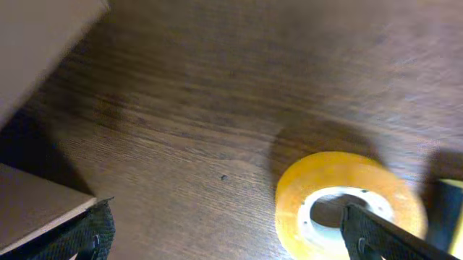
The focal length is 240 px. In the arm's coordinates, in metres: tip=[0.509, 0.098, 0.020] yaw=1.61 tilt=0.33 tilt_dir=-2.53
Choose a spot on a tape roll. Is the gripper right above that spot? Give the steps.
Tape roll: pixel (336, 173)
Spot straight below the gripper: (239, 186)
Offset right in the picture ~ 0.045 m
Offset up in the picture ~ 0.014 m
Picture right, in the arm's axes = (cos(yaw), sin(yaw)) = (cos(1.61), sin(1.61)) = (-0.039, 0.999)
Picture up, in the arm's axes = (-sin(yaw), cos(yaw)) = (-0.999, -0.039)
Move = offset right * picture right + offset up * picture up = 0.045 * (-0.039, 0.999) + 0.014 * (-0.999, -0.039) = (-0.016, 0.044) m
Target = tip + move = (0.509, 0.098) + (-0.016, 0.044) = (0.493, 0.142) m
Length of the move = sqrt((-0.016)**2 + 0.044**2) = 0.047 m
Lined up (within 0.02 m)? 0.047 >= 0.02, so no
